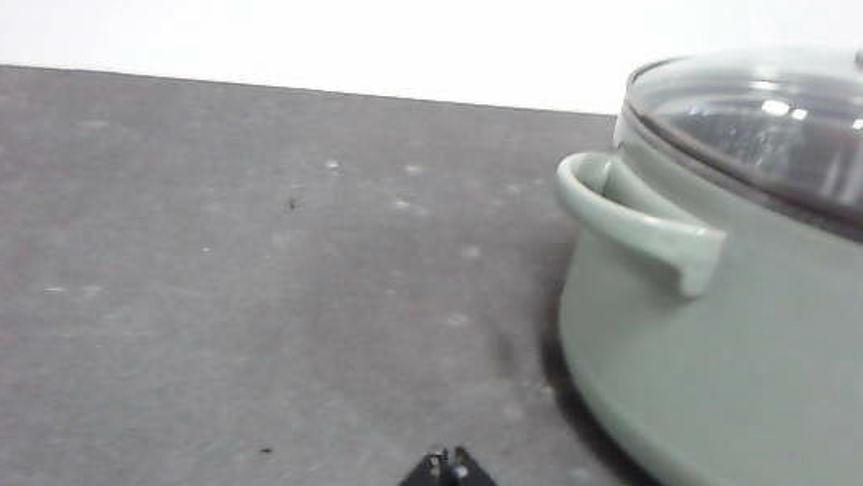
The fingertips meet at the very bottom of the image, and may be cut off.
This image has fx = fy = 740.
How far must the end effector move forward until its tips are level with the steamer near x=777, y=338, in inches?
4.0 in ahead.
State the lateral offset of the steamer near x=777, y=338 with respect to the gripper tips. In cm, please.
Estimate: 10.4 cm to the right.
